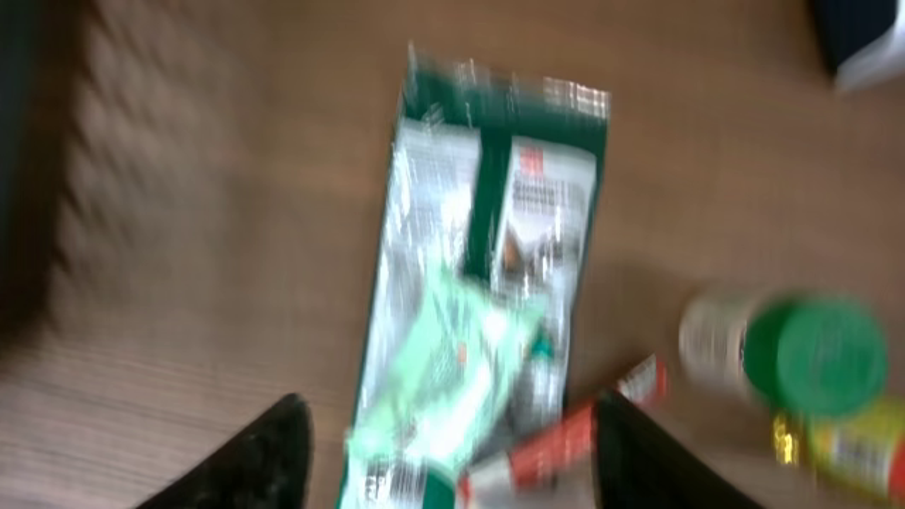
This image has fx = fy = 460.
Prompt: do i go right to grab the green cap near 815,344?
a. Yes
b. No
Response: a.

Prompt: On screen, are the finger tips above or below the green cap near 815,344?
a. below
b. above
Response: a.

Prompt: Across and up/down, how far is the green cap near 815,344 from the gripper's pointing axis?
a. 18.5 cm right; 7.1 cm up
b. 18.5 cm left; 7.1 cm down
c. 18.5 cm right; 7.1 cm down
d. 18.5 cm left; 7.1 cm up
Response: c.

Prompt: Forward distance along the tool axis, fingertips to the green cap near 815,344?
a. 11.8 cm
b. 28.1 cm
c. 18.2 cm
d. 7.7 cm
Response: a.

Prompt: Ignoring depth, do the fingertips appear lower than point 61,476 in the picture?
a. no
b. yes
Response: a.

